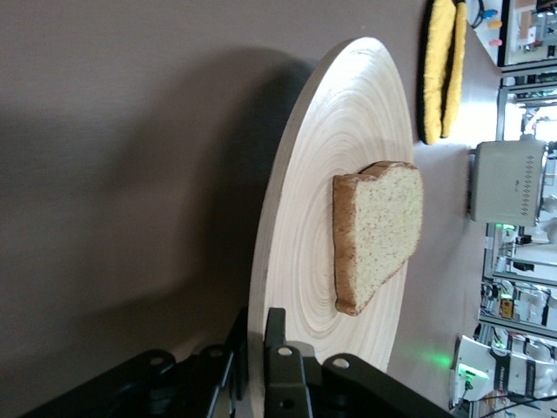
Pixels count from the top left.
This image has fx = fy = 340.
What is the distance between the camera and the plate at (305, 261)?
0.229 m
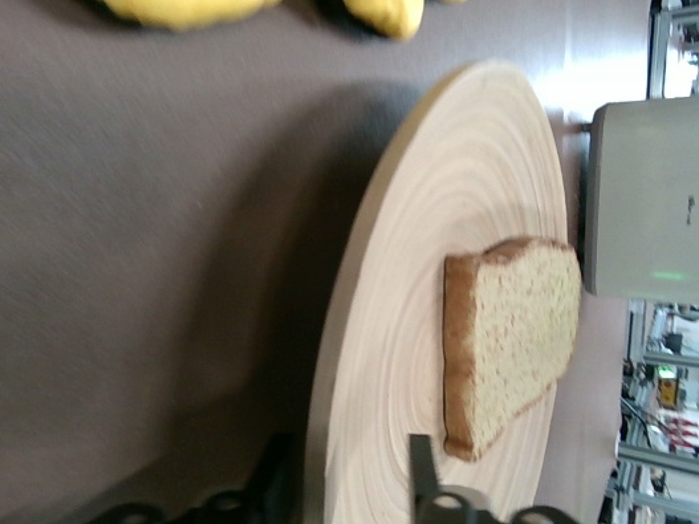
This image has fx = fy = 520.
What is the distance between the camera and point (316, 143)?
0.195 m
